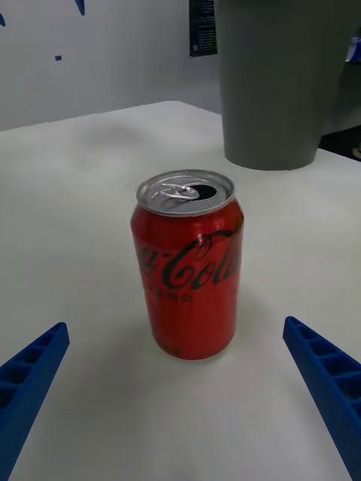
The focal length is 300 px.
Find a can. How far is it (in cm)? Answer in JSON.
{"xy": [189, 263], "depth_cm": 15.6}
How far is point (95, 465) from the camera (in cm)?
16.3
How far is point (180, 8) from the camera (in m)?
1.516
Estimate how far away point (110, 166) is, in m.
0.543
